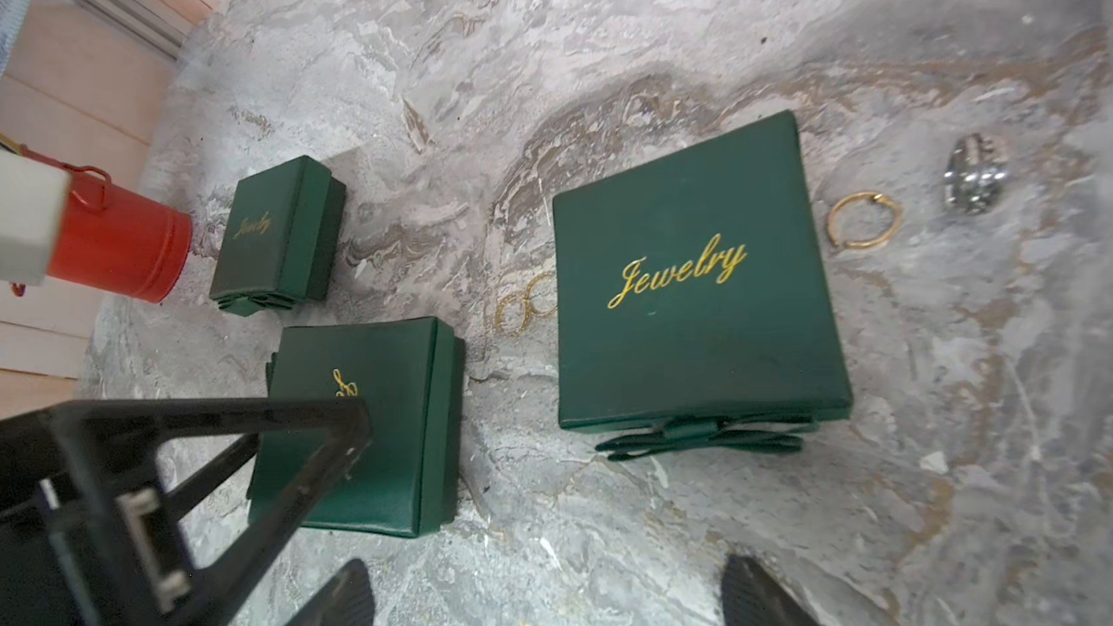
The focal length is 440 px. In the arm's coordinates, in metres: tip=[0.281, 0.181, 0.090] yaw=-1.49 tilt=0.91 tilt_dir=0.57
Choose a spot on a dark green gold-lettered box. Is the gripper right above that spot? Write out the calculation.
Dark green gold-lettered box: pixel (700, 337)
Spot straight below the gripper: (668, 544)
Offset right in the image ≈ 0.026 m
Offset up in the image ≈ 0.059 m
Image right, in the arm's axes = (cos(yaw), sin(yaw)) = (cos(-1.49), sin(-1.49)) = (0.081, -0.997)
Image up, in the arm's axes = (-sin(yaw), cos(yaw)) = (0.997, 0.081)
Move = offset right × image right + offset up × image up = 0.026 × (0.081, -0.997) + 0.059 × (0.997, 0.081) = (0.061, -0.021) m
New position = tip + move = (0.281, 0.181) + (0.061, -0.021) = (0.342, 0.160) m
Length of the move = √(0.061² + (-0.021)²) = 0.065 m
Lined up (within 0.02 m)? 0.065 ≥ 0.02, so no
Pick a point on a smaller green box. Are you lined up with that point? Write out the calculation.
Smaller green box: pixel (289, 201)
Spot straight below the gripper: (668, 544)
Offset right in the image ≈ -0.213 m
Offset up in the image ≈ 0.173 m
Image right, in the arm's axes = (cos(yaw), sin(yaw)) = (cos(-1.49), sin(-1.49)) = (0.081, -0.997)
Image up, in the arm's axes = (-sin(yaw), cos(yaw)) = (0.997, 0.081)
Move = offset right × image right + offset up × image up = -0.213 × (0.081, -0.997) + 0.173 × (0.997, 0.081) = (0.155, 0.226) m
New position = tip + move = (0.281, 0.181) + (0.155, 0.226) = (0.436, 0.407) m
Length of the move = √(0.155² + 0.226²) = 0.274 m
Lined up (within 0.02 m)? 0.274 ≥ 0.02, so no
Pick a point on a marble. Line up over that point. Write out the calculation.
Marble: pixel (987, 528)
Spot straight below the gripper: (668, 544)
Offset right in the image ≈ 0.089 m
Offset up in the image ≈ 0.010 m
Image right, in the arm's axes = (cos(yaw), sin(yaw)) = (cos(-1.49), sin(-1.49)) = (0.081, -0.997)
Image up, in the arm's axes = (-sin(yaw), cos(yaw)) = (0.997, 0.081)
Move = offset right × image right + offset up × image up = 0.089 × (0.081, -0.997) + 0.010 × (0.997, 0.081) = (0.017, -0.088) m
New position = tip + move = (0.281, 0.181) + (0.017, -0.088) = (0.298, 0.093) m
Length of the move = √(0.017² + (-0.088)²) = 0.090 m
Lined up to begin with (within 0.02 m)? 0.090 ≥ 0.02, so no
